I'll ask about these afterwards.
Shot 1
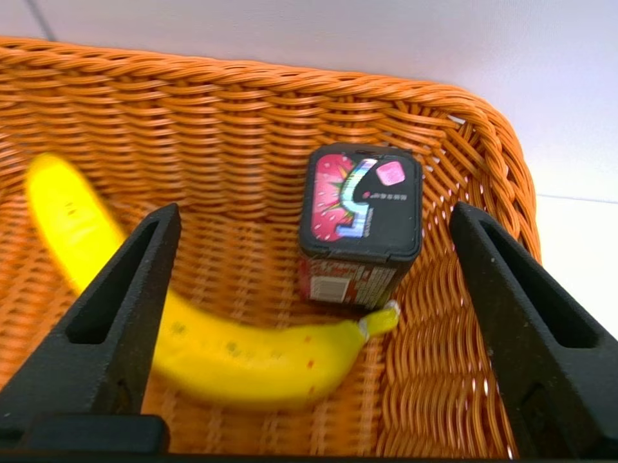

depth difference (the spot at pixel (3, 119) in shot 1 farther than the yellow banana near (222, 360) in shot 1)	0.034 m
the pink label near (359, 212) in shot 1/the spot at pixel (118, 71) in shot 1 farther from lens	the spot at pixel (118, 71) in shot 1
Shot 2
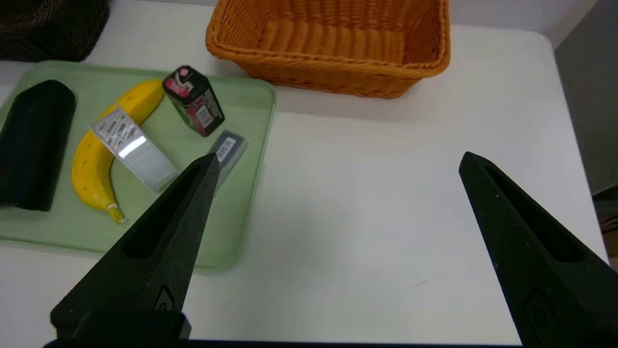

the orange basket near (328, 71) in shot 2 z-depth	0.394 m
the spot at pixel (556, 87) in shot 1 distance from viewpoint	0.207 m
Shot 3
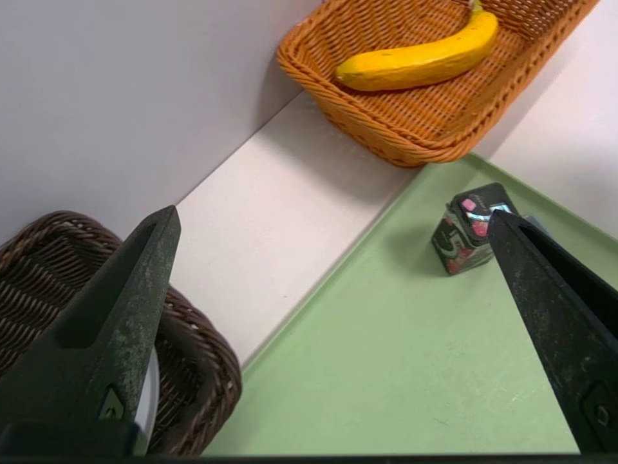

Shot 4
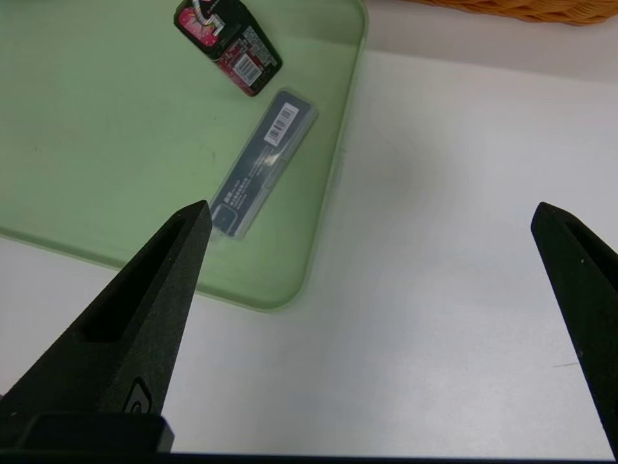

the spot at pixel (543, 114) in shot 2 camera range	0.431 m
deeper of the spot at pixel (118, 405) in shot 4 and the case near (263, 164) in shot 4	the case near (263, 164) in shot 4
